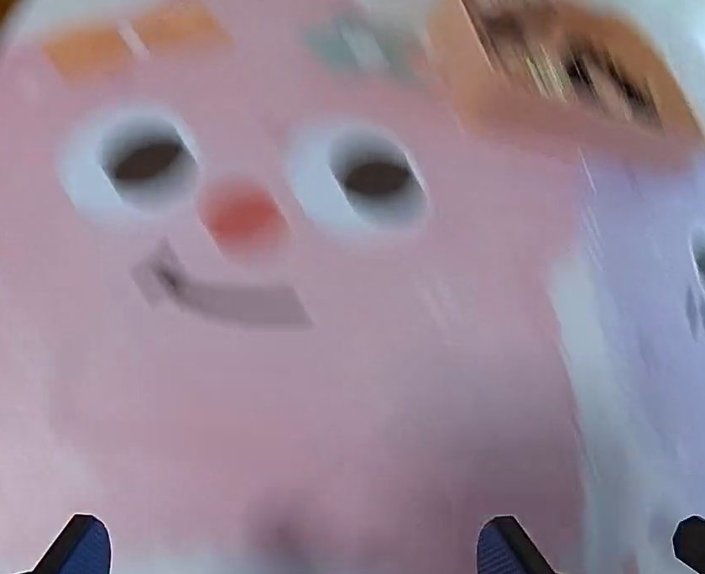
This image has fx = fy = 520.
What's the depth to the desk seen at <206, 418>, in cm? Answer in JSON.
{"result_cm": 19.3}
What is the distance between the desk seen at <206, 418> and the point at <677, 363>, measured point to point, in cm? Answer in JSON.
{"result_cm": 26.1}
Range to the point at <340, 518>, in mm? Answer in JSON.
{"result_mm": 188}
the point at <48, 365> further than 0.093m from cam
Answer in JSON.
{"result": true}
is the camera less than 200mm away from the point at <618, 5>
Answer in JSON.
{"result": false}
